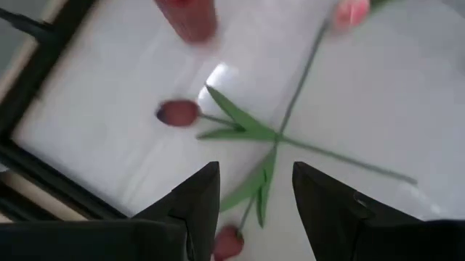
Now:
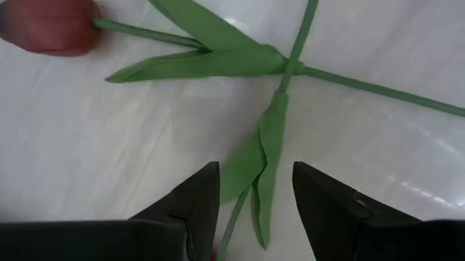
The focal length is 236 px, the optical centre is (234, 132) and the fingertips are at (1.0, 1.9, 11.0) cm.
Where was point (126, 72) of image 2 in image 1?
[204, 134]
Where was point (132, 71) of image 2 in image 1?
[207, 133]
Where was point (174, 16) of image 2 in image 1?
[229, 112]
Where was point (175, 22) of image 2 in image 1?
[228, 114]
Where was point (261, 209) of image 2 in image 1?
[262, 203]
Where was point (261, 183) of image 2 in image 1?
[263, 190]
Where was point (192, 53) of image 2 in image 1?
[235, 130]
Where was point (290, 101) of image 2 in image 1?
[278, 153]
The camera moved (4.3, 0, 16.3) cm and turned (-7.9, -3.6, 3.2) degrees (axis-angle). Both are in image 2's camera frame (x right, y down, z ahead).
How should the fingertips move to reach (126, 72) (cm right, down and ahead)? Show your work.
Same point in image 1: (204, 134)
Lens distortion: small
Corrected for the turn = (204, 134) rotated by (7.9, 3.6, -3.2) degrees = (218, 103)
Parallax in x = 218 - 126 = 92 px
Pixels from centre = 218 - 234 = -16 px
Depth = (focal length · move right - pixels from centre · move ahead) / parallax = (236 · 4.3 - (-16) · 16.3) / 92 = (1014.8 - (-260.8)) / 92 = 1275.6 / 92 = 13.9 cm
Right of the camera = (x - centre x) · depth / focal length = (126 - 234) · 13.9 / 236 = -6.4 cm
Down from the camera = (y - centre y) · depth / focal length = (72 - 132) · 13.9 / 236 = -3.5 cm
From the fingertips = (right, down, depth) - fingertips = (-6.4, -3.5, 13.9) - (1.0, 1.9, 11.0) = (-7.4, -5.4, 2.9) cm
Would closing now pinch that exact spot? no
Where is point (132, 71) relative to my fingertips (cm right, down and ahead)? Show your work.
Same point in image 1: (207, 133)
Lens distortion: small
Corrected for the turn = (207, 133) rotated by (7.9, 3.6, -3.2) degrees = (221, 101)
Parallax in x = 221 - 132 = 89 px
Pixels from centre = 221 - 234 = -13 px
Depth = (focal length · move right - pixels from centre · move ahead) / parallax = (236 · 4.3 - (-13) · 16.3) / 89 = (1014.8 - (-211.9)) / 89 = 1226.7 / 89 = 13.8 cm
Right of the camera = (x - centre x) · depth / focal length = (132 - 234) · 13.8 / 236 = -6.0 cm
Down from the camera = (y - centre y) · depth / focal length = (71 - 132) · 13.8 / 236 = -3.6 cm
From the fingertips = (right, down, depth) - fingertips = (-6.0, -3.6, 13.8) - (1.0, 1.9, 11.0) = (-7.0, -5.5, 2.8) cm
Would closing now pinch that exact spot? no
